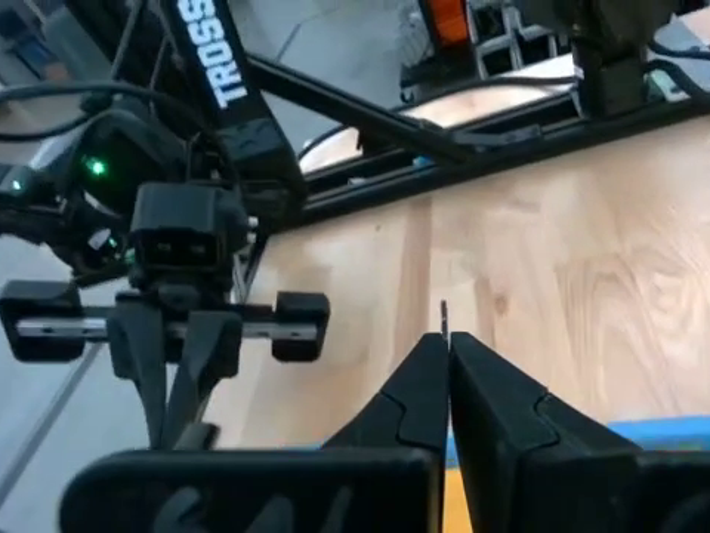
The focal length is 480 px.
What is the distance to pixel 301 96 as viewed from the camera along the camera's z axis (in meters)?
0.406

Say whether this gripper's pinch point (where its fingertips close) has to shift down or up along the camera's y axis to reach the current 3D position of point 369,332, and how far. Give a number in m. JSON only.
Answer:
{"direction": "down", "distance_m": 0.031}

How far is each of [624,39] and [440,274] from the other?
221mm

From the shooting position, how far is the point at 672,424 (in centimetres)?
20.5

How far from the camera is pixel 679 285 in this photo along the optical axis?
272mm

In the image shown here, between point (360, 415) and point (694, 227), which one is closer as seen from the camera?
point (360, 415)

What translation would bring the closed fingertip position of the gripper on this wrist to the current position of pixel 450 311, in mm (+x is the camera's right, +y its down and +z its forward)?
(49, 14, 234)

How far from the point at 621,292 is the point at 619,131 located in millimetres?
166

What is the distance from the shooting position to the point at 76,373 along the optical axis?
2.129 meters

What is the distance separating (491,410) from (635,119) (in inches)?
15.34

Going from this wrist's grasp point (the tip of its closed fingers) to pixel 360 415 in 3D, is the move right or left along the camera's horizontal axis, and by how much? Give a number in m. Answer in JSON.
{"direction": "left", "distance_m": 0.019}

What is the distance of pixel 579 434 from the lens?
58 millimetres

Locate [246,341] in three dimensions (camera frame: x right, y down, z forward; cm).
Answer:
(-9.3, 6.5, 42.2)

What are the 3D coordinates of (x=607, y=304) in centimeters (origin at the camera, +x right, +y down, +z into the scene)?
(15.9, 2.4, 28.6)

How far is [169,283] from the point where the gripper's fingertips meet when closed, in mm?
210

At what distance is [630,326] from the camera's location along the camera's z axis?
269mm

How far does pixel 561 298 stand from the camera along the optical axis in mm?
305

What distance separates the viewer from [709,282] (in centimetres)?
26.4

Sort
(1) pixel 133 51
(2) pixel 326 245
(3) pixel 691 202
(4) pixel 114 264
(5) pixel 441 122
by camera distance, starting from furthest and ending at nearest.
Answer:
(4) pixel 114 264, (5) pixel 441 122, (2) pixel 326 245, (1) pixel 133 51, (3) pixel 691 202

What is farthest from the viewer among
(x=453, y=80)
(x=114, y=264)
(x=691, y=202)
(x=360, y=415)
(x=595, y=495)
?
(x=453, y=80)

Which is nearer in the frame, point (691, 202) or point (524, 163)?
point (691, 202)

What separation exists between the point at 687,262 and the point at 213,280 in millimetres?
290

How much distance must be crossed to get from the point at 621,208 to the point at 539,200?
2.54 inches

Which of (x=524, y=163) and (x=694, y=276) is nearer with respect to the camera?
(x=694, y=276)

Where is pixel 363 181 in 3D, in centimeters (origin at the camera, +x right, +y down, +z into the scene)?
(0.9, -8.6, 48.2)

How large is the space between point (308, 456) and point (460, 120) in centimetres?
51.9

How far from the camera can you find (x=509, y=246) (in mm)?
357
